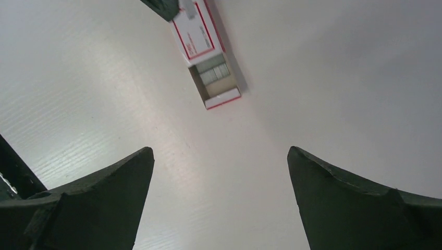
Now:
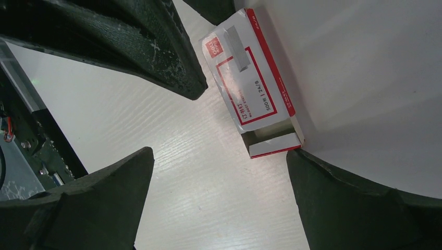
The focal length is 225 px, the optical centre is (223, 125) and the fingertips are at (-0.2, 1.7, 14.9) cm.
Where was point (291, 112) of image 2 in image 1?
[223, 49]
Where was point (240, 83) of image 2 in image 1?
[189, 28]
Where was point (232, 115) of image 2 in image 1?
[182, 52]
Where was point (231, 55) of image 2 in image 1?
[183, 7]
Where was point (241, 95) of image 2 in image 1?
[189, 36]
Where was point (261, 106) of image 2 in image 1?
[203, 44]
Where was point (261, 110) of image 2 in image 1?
[204, 47]
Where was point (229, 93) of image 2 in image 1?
[180, 35]
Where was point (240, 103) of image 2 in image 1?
[188, 43]
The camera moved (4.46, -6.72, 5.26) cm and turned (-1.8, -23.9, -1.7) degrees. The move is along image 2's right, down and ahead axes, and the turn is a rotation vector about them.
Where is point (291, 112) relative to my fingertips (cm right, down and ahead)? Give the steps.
In image 1: (223, 49)
Lens distortion: small
With the camera's turn undone = (223, 49) rotated by (1.8, 23.9, 1.7) degrees = (326, 35)
Parallax in y = 35 - 112 = -77 px
Pixels from centre = 35 - 125 = -90 px
Depth = (focal length * move down - pixels from centre * move ahead) / parallax = (225 * (-6.72) - (-90) * 5.26) / (-77) = (-1512 - (-473.4)) / (-77) = -1038.6 / (-77) = 13.5 cm
Right of the camera = (x - centre x) * depth / focal length = (291 - 223) * 13.5 / 225 = 4.1 cm
Down from the camera = (y - centre y) * depth / focal length = (112 - 125) * 13.5 / 225 = -0.8 cm
From the fingertips = (right, down, depth) - fingertips = (4.1, -0.8, 13.5) - (-0.2, 1.7, 14.9) = (4.3, -2.5, -1.4) cm
Between the fingers? no
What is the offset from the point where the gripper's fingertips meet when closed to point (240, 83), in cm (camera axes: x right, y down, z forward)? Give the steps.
In image 1: (189, 28)
Lens distortion: small
With the camera's turn undone = (189, 28) rotated by (1.8, 23.9, 1.7) degrees = (288, 17)
Parallax in y = 17 - 83 = -66 px
Pixels from centre = 17 - 125 = -108 px
Depth = (focal length * move down - pixels from centre * move ahead) / parallax = (225 * (-6.72) - (-108) * 5.26) / (-66) = (-1512 - (-568.08)) / (-66) = -943.92 / (-66) = 14.3 cm
Right of the camera = (x - centre x) * depth / focal length = (240 - 223) * 14.3 / 225 = 1.1 cm
Down from the camera = (y - centre y) * depth / focal length = (83 - 125) * 14.3 / 225 = -2.7 cm
From the fingertips = (right, down, depth) - fingertips = (1.1, -2.7, 14.3) - (-0.2, 1.7, 14.9) = (1.3, -4.4, -0.6) cm
Between the fingers? no
